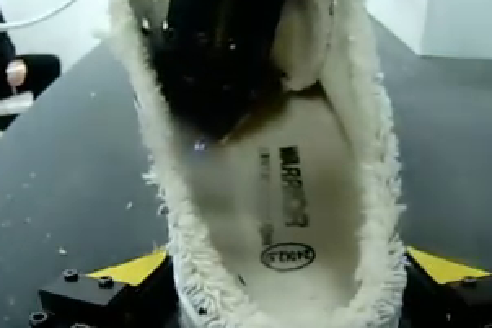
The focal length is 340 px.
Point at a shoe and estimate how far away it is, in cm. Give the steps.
Location: (287, 257)
Edge pixels: (163, 206), (396, 153)
Span in pixels = √((396 - 163)² + (206 - 153)²) = 239 px
Actual span ≈ 7.2 cm
Distance = focal length · actual span / span in pixels = 340 · 7.2 / 239 = 10.2 cm
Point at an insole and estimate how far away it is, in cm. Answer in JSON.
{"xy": [277, 164], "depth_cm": 13.8}
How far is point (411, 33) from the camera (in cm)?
35.2
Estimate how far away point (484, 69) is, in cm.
32.0
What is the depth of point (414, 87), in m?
0.273
